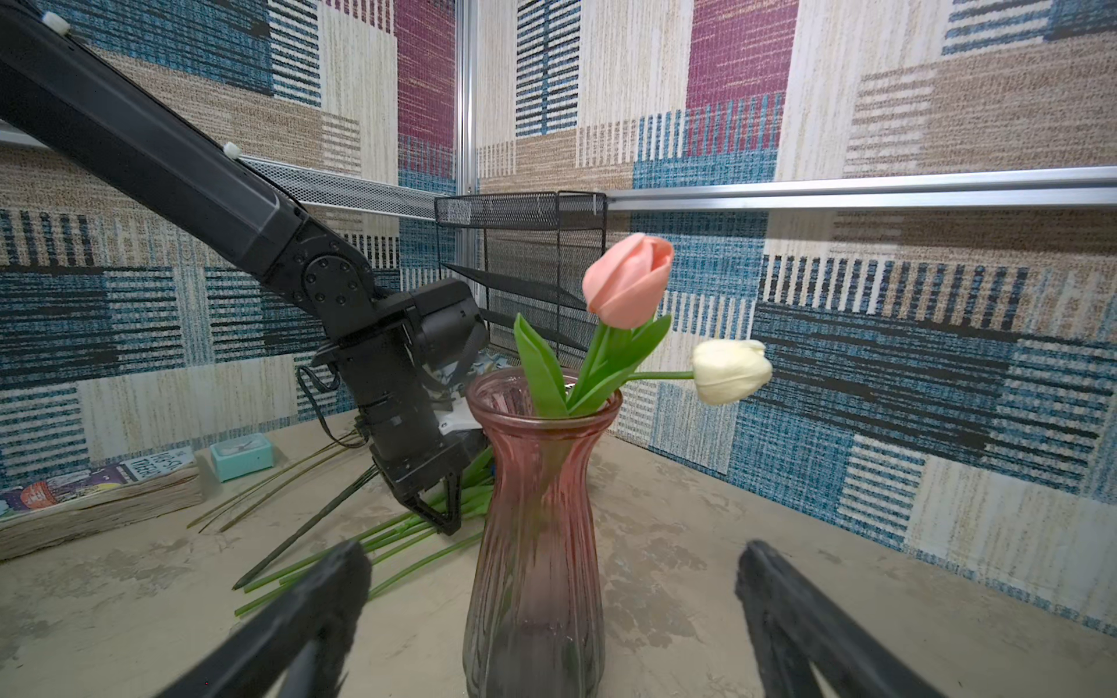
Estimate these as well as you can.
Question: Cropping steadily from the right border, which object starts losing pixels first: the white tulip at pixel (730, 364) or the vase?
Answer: The white tulip

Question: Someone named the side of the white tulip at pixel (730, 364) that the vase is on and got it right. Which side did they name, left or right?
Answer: Left

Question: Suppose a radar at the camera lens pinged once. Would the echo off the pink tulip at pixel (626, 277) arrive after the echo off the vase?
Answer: No

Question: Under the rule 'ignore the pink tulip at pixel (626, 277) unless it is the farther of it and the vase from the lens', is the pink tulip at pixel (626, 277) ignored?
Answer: Yes

